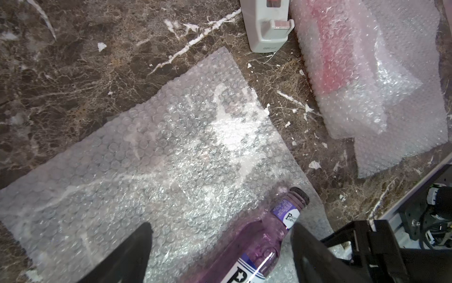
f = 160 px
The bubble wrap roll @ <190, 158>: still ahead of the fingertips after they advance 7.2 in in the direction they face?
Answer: no
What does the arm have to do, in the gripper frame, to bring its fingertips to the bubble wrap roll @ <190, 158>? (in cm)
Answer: Move 4.0 cm to the left, 2.6 cm down and 11.5 cm forward.
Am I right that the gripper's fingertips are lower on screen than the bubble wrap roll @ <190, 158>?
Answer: Yes.
